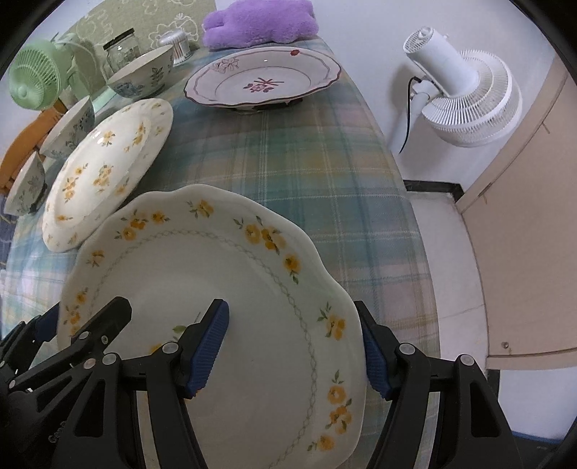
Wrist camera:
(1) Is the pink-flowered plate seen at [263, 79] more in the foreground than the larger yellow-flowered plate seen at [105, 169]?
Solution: no
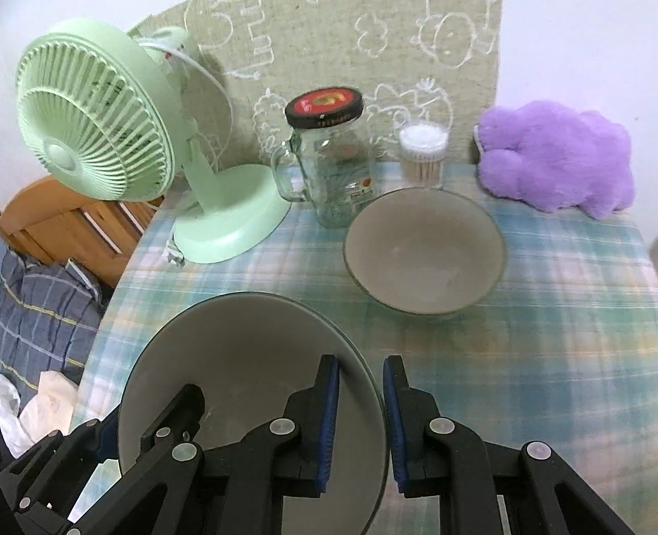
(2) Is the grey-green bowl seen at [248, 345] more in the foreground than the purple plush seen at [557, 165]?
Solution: yes
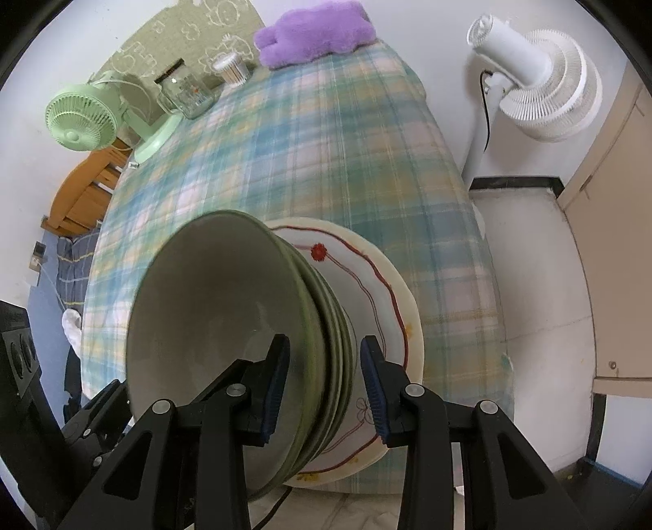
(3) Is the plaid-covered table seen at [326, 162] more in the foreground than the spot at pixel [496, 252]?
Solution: yes
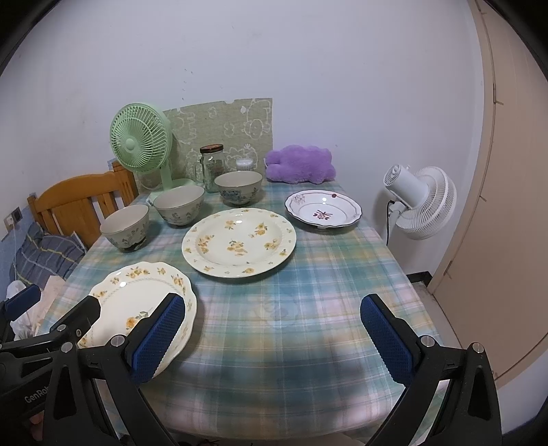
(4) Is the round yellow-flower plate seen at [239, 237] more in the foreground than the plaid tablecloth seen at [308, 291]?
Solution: no
